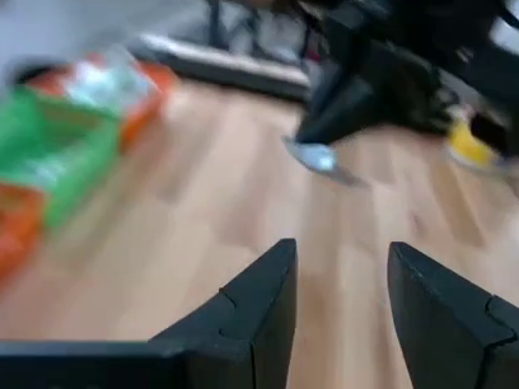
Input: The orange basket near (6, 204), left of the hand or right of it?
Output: From what I can see, left.
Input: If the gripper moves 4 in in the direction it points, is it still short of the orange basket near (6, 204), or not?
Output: Yes.
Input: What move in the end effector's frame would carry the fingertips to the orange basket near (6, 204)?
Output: It's 9.9 in to the left, 2.4 in down and 7.9 in forward.
